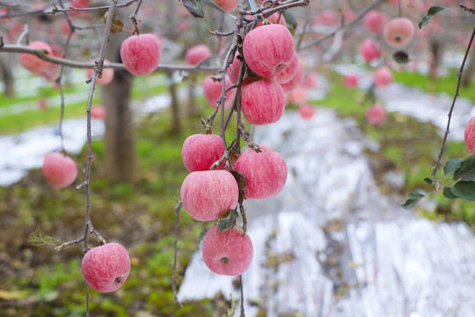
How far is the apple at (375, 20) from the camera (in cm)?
196.2
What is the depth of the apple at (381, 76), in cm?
256.4
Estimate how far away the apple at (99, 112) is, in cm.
294.4
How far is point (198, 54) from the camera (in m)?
1.510
